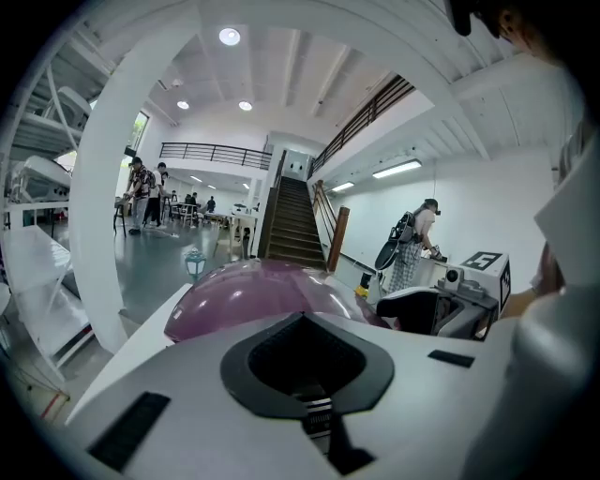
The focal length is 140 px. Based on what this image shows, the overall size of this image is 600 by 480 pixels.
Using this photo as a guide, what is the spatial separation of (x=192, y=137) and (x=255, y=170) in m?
3.640

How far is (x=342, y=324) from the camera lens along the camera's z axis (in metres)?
0.092

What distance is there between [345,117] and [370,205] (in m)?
4.738

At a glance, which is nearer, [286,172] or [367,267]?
[367,267]

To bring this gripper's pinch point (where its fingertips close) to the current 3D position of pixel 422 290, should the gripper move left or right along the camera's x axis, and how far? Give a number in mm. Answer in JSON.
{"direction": "right", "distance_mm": 168}

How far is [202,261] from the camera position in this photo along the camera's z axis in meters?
0.423

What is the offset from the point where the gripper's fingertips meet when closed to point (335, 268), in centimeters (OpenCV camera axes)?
(72.2, 50.1, 273.7)

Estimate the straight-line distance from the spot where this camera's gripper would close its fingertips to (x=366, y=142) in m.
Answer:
2.943

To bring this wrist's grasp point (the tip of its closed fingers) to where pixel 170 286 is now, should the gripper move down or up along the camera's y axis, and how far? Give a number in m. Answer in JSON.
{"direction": "down", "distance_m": 0.448}

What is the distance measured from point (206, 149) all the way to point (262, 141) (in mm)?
2616

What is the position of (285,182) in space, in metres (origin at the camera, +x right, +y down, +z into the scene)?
(-0.574, -2.392, 5.420)

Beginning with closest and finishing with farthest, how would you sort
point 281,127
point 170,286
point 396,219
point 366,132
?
point 170,286
point 366,132
point 396,219
point 281,127

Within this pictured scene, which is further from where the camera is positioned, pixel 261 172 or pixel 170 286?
pixel 261 172

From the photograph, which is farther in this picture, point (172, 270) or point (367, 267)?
point (367, 267)

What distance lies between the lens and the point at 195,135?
4787 millimetres

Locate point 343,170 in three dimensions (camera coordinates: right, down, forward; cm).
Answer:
(117.1, -192.1, 346.5)

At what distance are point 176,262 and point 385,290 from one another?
11.341 feet

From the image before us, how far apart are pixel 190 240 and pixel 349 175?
15.562 feet

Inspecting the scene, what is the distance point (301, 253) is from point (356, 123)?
3489mm

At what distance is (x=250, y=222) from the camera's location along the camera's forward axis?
2.454m

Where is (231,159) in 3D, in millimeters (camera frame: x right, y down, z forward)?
(-3029, -3628, 5394)

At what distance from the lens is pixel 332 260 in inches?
110.33

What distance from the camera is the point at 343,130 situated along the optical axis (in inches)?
133.36

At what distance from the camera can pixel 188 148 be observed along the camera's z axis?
191.74 inches

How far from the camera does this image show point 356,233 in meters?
4.262

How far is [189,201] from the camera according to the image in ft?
13.764

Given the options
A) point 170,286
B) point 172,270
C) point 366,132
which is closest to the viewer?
point 170,286
